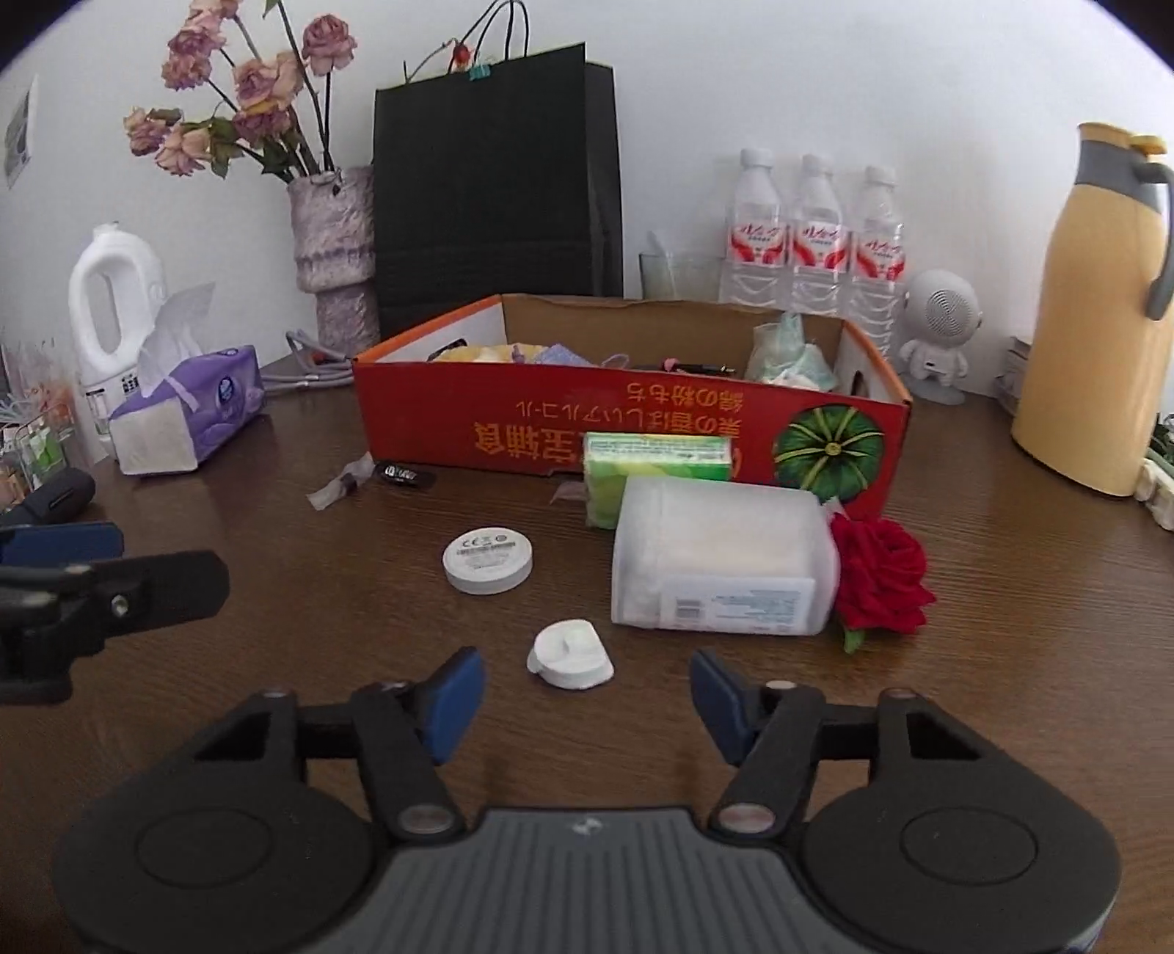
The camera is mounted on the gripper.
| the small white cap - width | 2.7 centimetres |
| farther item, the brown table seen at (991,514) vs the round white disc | the brown table |
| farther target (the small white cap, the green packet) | the green packet |
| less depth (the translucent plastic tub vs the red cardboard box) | the translucent plastic tub |
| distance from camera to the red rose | 19.0 centimetres |
